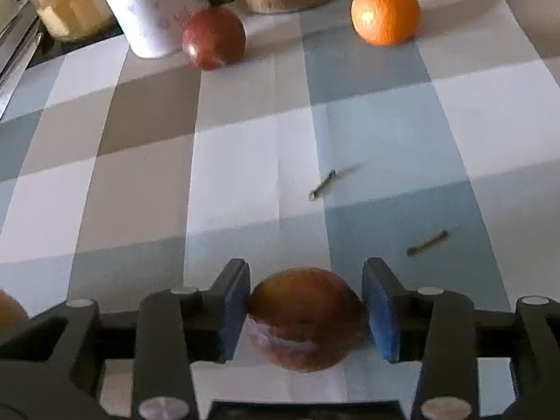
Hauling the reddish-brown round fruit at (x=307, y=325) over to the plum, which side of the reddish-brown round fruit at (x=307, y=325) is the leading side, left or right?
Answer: Left.
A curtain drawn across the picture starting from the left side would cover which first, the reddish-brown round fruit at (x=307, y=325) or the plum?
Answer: The plum.
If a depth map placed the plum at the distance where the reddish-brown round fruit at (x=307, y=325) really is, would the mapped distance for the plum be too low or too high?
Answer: Too low.
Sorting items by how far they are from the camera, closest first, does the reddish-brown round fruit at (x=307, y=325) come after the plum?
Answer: No.
